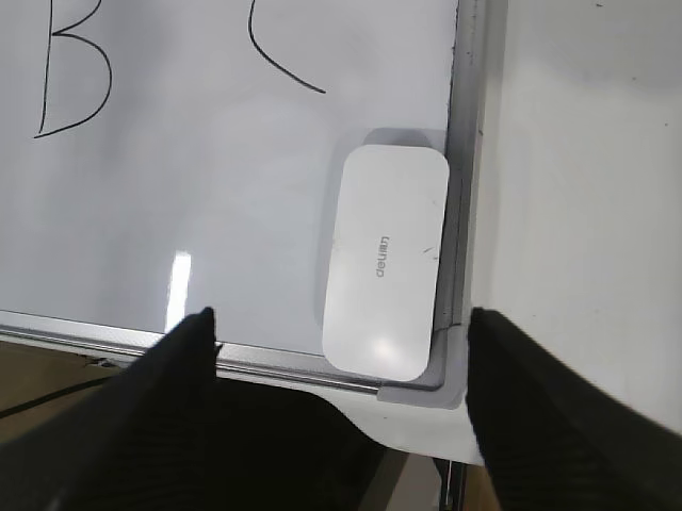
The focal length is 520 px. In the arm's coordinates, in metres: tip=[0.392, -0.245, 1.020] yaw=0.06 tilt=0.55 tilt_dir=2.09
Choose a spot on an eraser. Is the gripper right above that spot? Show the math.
Eraser: at (386, 261)
Going straight down, the gripper lands at: (416, 299)
Offset right in the image ≈ -0.017 m
Offset up in the image ≈ 0.021 m
Image right, in the arm's axes = (cos(yaw), sin(yaw)) = (cos(0.06), sin(0.06)) = (0.998, 0.060)
Image up, in the arm's axes = (-sin(yaw), cos(yaw)) = (-0.060, 0.998)
Move = offset right × image right + offset up × image up = -0.017 × (0.998, 0.060) + 0.021 × (-0.060, 0.998) = (-0.018, 0.020) m
Target = tip + move = (0.392, -0.245) + (-0.018, 0.020) = (0.374, -0.225) m
Length of the move = √((-0.018)² + 0.020²) = 0.027 m
Lined up (within 0.02 m)? 0.027 ≥ 0.02, so no
